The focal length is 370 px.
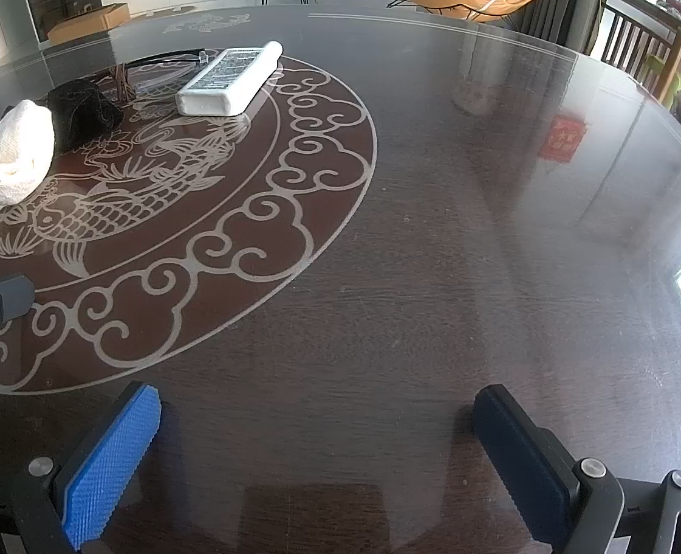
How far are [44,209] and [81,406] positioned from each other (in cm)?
12.8

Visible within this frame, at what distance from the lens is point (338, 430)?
0.110m

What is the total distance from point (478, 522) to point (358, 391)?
6.0cm

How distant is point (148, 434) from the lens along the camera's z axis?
96 mm

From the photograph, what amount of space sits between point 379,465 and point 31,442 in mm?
125

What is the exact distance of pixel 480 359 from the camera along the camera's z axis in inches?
4.97

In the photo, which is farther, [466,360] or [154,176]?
[154,176]

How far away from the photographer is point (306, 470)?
0.101 metres

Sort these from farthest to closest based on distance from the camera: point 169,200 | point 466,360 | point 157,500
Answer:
point 169,200 > point 466,360 > point 157,500

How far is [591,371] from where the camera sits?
0.123 meters

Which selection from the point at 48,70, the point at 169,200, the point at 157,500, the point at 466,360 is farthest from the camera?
the point at 48,70

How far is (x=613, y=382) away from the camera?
0.120 meters

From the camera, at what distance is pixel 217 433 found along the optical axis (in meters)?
0.106

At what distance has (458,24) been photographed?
1.291 feet

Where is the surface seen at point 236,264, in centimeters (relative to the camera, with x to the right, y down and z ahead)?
(-4.1, -0.5, 14.5)

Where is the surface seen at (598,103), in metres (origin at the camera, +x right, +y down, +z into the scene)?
(0.274, -0.179, 0.291)

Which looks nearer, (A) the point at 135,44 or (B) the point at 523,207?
(B) the point at 523,207

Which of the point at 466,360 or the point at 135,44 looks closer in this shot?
the point at 466,360

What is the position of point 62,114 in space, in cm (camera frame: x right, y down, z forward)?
(-17.1, -10.3, 16.9)

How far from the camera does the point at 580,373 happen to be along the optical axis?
12.3cm

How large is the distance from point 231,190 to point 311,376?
0.327 feet

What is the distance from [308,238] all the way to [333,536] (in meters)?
0.112

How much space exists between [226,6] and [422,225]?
304.5 centimetres
